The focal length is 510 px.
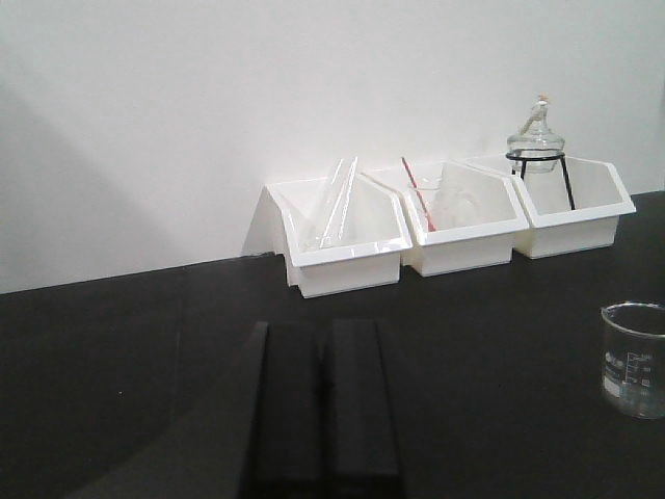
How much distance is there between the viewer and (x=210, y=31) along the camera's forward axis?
0.731 meters

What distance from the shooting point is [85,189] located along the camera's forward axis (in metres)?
0.749

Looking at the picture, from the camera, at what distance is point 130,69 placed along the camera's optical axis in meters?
0.721

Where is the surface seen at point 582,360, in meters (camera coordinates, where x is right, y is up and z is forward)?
(0.235, -0.120, 0.466)

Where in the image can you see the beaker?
[633, 359]

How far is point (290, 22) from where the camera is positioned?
75.3 centimetres

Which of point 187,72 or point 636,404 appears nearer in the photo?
point 636,404

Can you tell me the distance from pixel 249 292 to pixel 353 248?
157 millimetres

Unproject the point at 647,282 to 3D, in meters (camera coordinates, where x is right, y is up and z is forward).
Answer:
(0.382, -0.065, 0.606)

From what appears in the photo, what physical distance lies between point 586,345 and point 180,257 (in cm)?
57.3

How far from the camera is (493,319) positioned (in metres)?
0.551

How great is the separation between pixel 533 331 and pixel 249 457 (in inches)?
20.03

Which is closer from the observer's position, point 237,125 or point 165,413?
point 165,413

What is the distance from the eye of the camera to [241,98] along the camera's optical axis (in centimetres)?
76.5

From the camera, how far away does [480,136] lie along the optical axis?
873mm

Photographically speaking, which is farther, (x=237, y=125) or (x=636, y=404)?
(x=237, y=125)

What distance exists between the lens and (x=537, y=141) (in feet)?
2.407

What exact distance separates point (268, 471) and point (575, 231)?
2.357ft
